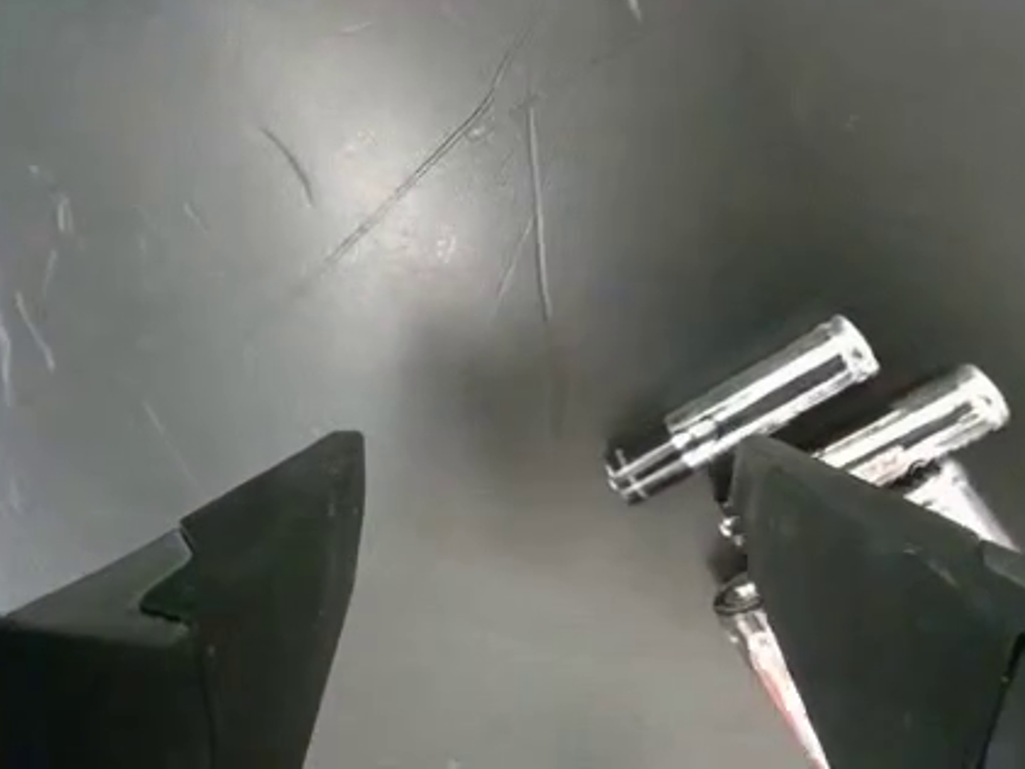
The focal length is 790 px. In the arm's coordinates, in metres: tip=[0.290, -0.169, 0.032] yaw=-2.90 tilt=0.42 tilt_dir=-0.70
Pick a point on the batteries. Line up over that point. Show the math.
Batteries: pixel (773, 393)
Going straight down, the gripper lands at: (584, 445)
Error right in the picture ≈ 0.031 m
Error up in the picture ≈ 0.011 m
Picture right, in the arm's axes = (cos(yaw), sin(yaw)) = (cos(-2.90), sin(-2.90)) = (-0.971, -0.239)
Picture up, in the arm's axes = (-sin(yaw), cos(yaw)) = (0.239, -0.971)
Move = error right × picture right + error up × picture up = 0.031 × (-0.971, -0.239) + 0.011 × (0.239, -0.971) = (-0.027, -0.018) m
New position = tip + move = (0.290, -0.169) + (-0.027, -0.018) = (0.263, -0.187) m
Distance to move = √((-0.027)² + (-0.018)²) = 0.032 m
Already lined up (within 0.02 m)? 0.032 ≥ 0.02, so no
